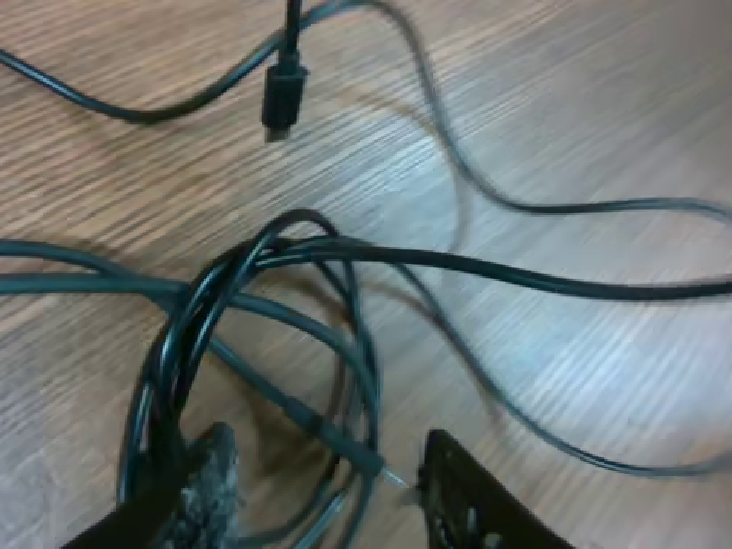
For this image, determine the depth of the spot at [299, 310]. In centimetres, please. 16.3
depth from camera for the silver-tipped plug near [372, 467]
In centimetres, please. 16.7
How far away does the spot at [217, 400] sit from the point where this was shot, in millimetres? 147
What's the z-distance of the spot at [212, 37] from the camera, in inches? 6.2
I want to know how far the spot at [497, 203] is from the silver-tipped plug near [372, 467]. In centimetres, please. 11.8
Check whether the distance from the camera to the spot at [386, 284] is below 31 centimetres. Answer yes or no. Yes
